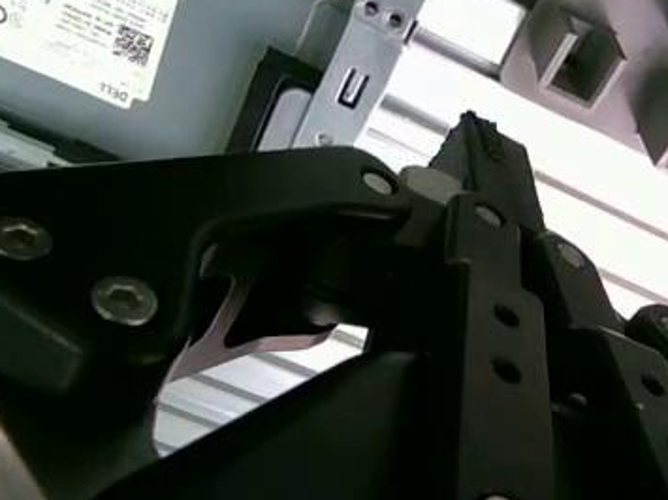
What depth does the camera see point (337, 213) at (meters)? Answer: 0.106 m
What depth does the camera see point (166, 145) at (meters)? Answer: 0.235 m
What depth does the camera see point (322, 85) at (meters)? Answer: 0.202 m
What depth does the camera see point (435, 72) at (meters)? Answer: 0.371 m
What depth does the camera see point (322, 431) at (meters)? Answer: 0.076 m
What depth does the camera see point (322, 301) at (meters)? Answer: 0.111 m
